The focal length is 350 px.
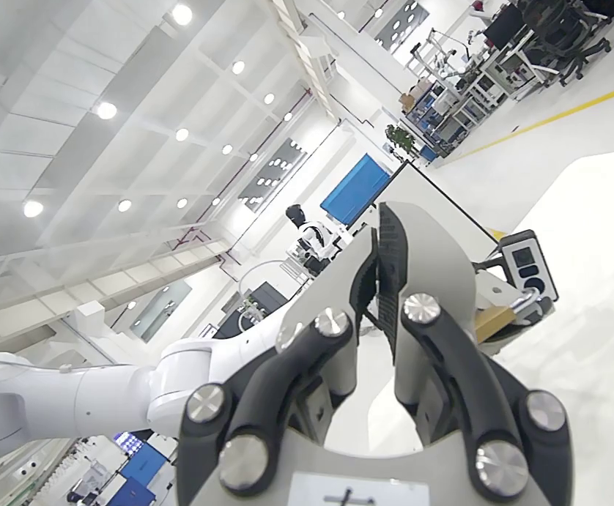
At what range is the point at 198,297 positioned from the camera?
20.695 ft

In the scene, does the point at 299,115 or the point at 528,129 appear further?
the point at 299,115

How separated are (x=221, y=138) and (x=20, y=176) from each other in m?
2.71

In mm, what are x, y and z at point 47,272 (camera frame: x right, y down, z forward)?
(-3372, 236, 4838)

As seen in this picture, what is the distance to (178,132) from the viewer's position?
4.68 m

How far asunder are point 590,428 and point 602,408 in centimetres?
1.9

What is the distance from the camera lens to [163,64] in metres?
3.63

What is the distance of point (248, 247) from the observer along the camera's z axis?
633.9 centimetres

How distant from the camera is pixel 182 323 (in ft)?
20.53

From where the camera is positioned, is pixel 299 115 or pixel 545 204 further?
pixel 299 115

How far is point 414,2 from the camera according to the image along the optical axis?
5.52 m

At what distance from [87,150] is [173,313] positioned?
3.22 meters

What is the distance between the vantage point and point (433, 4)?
17.823 feet

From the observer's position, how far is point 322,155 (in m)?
6.12

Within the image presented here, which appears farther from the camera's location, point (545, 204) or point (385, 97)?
point (385, 97)

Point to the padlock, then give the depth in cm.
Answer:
(492, 320), 24.2 cm

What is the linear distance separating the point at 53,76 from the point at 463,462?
3.82 metres

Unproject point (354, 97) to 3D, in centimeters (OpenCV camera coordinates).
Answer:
(83.9, -279.2, 591.8)
